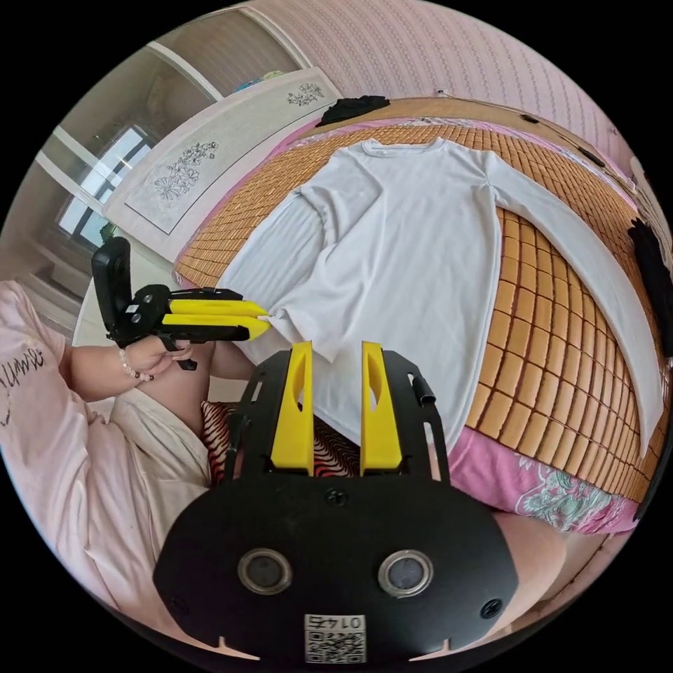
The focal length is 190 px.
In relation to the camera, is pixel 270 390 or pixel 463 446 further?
pixel 463 446

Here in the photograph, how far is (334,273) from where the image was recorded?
0.29m

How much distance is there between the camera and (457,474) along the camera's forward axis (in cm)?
16.2

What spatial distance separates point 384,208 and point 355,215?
56 mm

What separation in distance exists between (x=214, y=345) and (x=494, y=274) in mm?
602

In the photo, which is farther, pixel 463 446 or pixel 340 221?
pixel 340 221

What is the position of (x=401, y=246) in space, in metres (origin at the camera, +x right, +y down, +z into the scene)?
(0.097, -0.144, 0.265)

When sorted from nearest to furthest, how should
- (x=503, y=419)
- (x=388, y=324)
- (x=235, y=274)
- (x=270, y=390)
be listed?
(x=270, y=390)
(x=503, y=419)
(x=388, y=324)
(x=235, y=274)

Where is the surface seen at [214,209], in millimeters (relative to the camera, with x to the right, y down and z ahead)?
(-707, -770, 856)

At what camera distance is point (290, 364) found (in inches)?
3.85

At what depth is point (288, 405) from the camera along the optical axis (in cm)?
7.7

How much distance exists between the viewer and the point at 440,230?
24.9 centimetres

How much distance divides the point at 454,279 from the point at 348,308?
14.7 centimetres

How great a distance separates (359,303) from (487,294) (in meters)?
0.17

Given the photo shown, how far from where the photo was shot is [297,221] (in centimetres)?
39.3

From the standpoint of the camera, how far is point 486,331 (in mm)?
182

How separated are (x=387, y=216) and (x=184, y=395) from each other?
0.51 metres

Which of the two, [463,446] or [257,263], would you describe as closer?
[463,446]

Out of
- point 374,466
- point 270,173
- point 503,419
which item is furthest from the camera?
point 270,173

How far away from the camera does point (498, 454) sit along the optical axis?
5.62 inches

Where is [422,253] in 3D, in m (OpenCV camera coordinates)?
(0.122, -0.127, 0.248)

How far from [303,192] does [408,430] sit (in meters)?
0.56

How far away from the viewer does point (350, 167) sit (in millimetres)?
416
